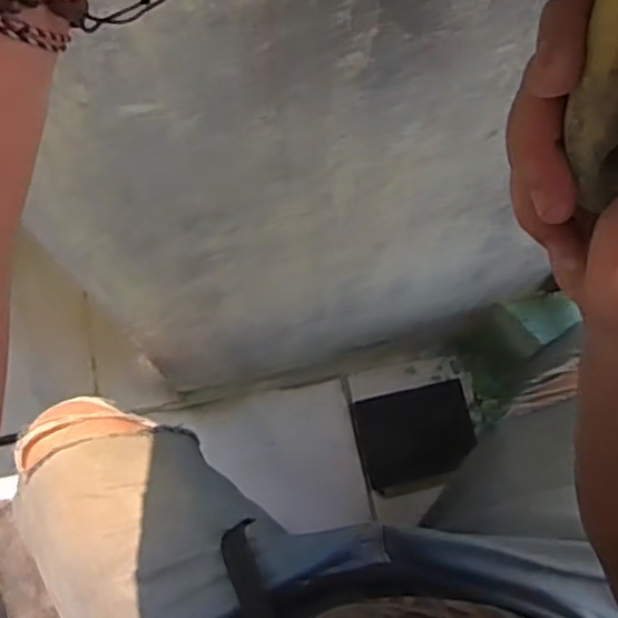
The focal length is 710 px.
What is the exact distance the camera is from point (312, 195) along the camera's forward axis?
46.5 centimetres

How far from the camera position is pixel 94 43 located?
305 mm

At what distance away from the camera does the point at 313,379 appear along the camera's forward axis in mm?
879

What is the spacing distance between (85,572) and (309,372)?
38.7 cm

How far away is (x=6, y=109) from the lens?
0.23 m

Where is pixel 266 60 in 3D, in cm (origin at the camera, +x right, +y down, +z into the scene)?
(-2.0, -11.6, 33.6)

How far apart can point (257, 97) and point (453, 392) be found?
59.2 centimetres

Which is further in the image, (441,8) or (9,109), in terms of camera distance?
(441,8)

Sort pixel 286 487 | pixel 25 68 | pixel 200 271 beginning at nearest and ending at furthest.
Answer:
pixel 25 68, pixel 200 271, pixel 286 487

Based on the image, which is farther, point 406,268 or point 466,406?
point 466,406

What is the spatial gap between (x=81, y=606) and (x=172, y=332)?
0.24 m

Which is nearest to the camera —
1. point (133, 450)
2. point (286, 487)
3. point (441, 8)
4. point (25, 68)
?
point (25, 68)

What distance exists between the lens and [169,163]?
1.308ft

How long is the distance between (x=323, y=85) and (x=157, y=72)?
85 mm

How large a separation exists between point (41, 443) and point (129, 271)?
0.777 ft

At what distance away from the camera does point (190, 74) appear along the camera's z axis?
1.088 ft

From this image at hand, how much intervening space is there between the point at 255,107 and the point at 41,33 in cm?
15.3

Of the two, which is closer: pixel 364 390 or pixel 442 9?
pixel 442 9

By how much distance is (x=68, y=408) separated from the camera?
2.275 ft

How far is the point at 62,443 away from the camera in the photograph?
0.65 metres

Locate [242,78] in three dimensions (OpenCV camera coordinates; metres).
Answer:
(-0.032, -0.110, 0.343)

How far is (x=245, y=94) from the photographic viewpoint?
1.165 ft

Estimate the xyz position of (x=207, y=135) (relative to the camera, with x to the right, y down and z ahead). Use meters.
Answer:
(-0.053, -0.092, 0.381)
